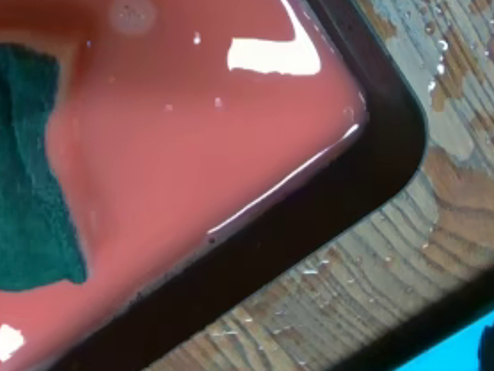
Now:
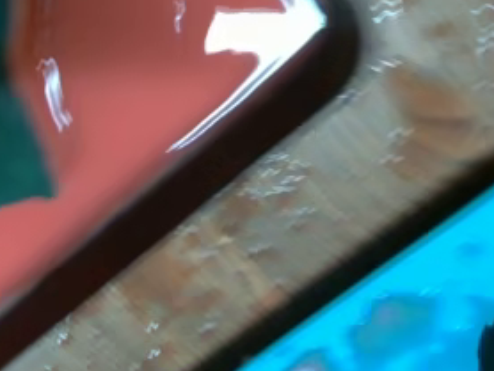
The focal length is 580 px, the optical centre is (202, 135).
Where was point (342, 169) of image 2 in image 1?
[373, 255]
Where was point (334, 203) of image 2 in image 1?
[363, 288]
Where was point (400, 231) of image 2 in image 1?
[428, 318]
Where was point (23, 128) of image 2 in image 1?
[57, 210]
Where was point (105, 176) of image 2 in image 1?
[133, 255]
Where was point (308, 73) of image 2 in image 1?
[348, 164]
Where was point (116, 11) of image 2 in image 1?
[157, 94]
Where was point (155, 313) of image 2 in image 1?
out of view
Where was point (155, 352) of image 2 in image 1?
out of view
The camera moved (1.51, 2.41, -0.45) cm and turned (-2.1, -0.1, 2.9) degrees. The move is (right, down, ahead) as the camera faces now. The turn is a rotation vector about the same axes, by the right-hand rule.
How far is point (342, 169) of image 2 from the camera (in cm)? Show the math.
In image 1: (373, 255)
Lens distortion: small
With the camera's turn undone = (373, 255) rotated by (2.1, 0.1, -2.9) degrees = (378, 224)
Shift in y = 224 - 169 = 55 px
Pixels from centre = 224 - 135 = 89 px
Depth = (focal length * move down - pixels from centre * move ahead) / shift = (580 * 2.41 - 89 * (-0.45)) / 55 = (1397.8 - (-40.05)) / 55 = 1437.85 / 55 = 26.1 cm
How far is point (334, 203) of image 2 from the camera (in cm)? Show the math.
In image 1: (363, 288)
Lens distortion: small
With the camera's turn undone = (363, 288) rotated by (2.1, 0.1, -2.9) degrees = (370, 257)
Shift in y = 257 - 203 = 54 px
Pixels from centre = 257 - 135 = 122 px
Depth = (focal length * move down - pixels from centre * move ahead) / shift = (580 * 2.41 - 122 * (-0.45)) / 54 = (1397.8 - (-54.9)) / 54 = 1452.7 / 54 = 26.9 cm
